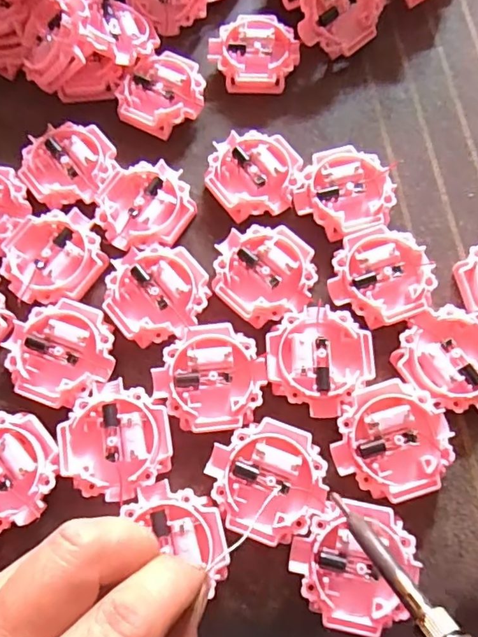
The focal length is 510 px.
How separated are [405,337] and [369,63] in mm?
188

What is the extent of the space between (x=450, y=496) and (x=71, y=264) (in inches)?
8.76

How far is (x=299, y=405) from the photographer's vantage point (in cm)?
24.9

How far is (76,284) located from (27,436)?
80mm

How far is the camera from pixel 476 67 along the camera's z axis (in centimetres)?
32.7

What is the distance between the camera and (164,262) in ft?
0.88

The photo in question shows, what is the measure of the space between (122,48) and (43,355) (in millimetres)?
192

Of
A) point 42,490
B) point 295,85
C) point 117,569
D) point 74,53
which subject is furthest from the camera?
point 295,85

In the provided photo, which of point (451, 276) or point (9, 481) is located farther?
point (451, 276)

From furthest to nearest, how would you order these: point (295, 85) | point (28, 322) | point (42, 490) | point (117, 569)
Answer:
point (295, 85) → point (28, 322) → point (42, 490) → point (117, 569)

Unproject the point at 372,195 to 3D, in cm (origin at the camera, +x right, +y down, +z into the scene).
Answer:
(7.5, -6.9, 28.8)

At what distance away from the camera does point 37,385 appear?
0.832ft

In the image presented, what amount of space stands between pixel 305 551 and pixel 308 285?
0.13 metres

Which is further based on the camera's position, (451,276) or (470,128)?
(470,128)

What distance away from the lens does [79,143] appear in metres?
0.30

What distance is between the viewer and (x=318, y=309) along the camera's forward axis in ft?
0.86

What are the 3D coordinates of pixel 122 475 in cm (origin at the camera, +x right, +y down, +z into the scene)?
(-5.4, 7.3, 23.8)

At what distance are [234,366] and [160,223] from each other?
3.49 inches

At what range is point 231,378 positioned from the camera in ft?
0.83

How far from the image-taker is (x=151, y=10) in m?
0.33

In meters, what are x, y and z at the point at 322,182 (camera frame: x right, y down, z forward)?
(0.046, -0.076, 0.285)

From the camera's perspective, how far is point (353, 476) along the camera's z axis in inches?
9.33

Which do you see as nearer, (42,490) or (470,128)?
(42,490)
